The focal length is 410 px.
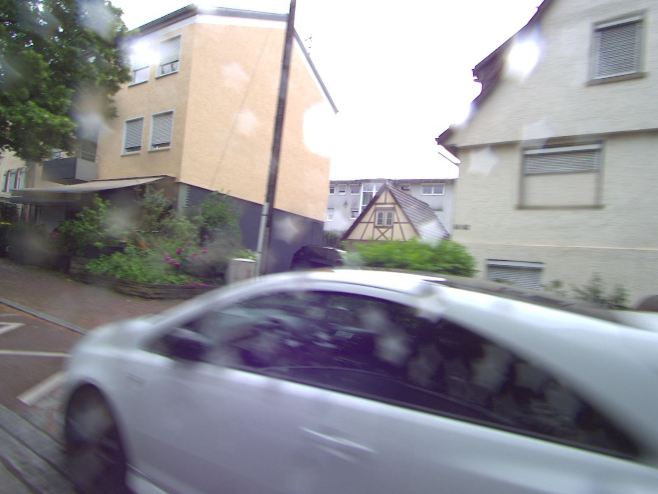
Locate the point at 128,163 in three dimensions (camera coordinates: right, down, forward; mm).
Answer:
(-8168, -3248, 16357)

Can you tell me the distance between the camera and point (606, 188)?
9.03 m

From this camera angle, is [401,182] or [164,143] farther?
[401,182]

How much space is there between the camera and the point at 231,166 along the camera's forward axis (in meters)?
16.5

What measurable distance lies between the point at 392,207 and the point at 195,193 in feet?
42.7

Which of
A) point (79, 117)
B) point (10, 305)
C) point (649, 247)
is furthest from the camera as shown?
point (79, 117)

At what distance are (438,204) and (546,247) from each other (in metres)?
28.9

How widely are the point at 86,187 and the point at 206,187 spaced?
178 inches

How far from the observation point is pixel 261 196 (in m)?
18.1

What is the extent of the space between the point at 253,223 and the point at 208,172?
3.16 metres

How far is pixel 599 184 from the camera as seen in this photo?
9.14 m

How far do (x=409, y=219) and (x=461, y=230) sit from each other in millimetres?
13197

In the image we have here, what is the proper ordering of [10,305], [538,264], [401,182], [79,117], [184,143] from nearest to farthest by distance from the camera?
[10,305] → [538,264] → [79,117] → [184,143] → [401,182]

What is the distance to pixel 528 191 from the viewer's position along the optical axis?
1003 centimetres

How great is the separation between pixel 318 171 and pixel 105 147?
10.1 m

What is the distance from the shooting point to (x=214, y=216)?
13.6 meters

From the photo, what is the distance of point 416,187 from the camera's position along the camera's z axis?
127ft

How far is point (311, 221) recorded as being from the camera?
2166 cm

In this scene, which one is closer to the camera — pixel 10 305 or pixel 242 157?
pixel 10 305

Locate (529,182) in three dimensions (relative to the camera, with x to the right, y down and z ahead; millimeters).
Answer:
(4857, -1494, 10052)

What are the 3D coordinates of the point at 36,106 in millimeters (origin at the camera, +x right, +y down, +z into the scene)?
(-6813, -3139, 9327)

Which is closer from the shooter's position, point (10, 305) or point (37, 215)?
point (10, 305)

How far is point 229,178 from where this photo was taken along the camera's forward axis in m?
16.5
